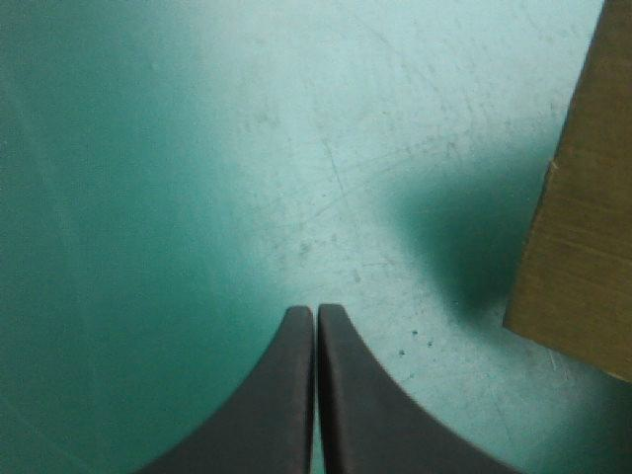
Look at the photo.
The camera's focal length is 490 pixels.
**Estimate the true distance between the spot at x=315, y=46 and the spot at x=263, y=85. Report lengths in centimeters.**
That's roughly 4.1 centimeters.

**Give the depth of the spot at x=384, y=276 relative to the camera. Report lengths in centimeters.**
Looks like 27.8 centimeters.

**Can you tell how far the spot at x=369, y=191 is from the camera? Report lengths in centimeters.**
28.6 centimeters or so.

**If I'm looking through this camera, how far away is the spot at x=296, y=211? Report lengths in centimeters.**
Maybe 27.9 centimeters.

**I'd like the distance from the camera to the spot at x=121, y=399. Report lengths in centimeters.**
About 25.3 centimeters.

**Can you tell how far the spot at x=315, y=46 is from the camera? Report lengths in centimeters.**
29.9 centimeters.

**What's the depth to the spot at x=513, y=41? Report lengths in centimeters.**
The depth is 31.4 centimeters.

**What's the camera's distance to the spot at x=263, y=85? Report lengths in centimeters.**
The camera is 29.1 centimeters from the spot at x=263, y=85.

